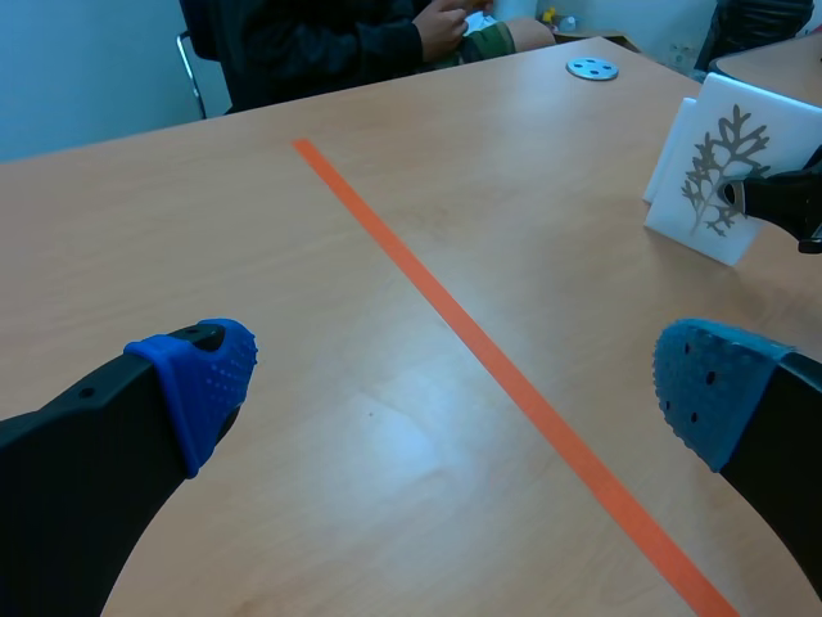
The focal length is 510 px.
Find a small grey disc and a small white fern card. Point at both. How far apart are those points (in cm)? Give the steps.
Small grey disc: pixel (595, 70), depth ~ 69.0 cm
Small white fern card: pixel (743, 129), depth ~ 37.9 cm
Difference across the image ~ 19.9 cm
Depth difference = 69.0 - 37.9 = 31.1 cm
Distance = sqrt(difference across the image**2 + depth difference**2) = sqrt(19.9**2 + 31.1**2) = 36.9 cm
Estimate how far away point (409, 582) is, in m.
0.266
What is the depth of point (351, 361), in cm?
35.8
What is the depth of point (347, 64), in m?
0.808
